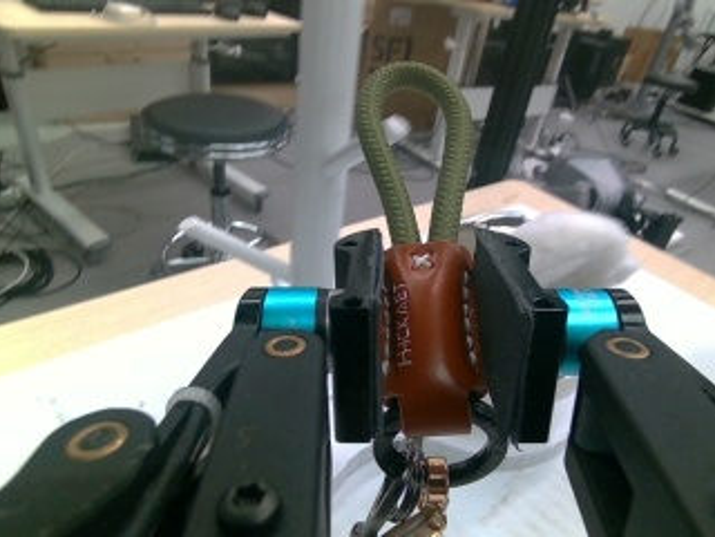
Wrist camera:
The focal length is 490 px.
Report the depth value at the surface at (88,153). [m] 2.042 m
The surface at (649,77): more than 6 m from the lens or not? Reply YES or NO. NO
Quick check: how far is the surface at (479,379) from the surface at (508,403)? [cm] 1.2 cm
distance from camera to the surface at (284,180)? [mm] 2092 mm
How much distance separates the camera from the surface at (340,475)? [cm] 27.6 cm
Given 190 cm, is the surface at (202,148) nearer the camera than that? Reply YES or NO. YES
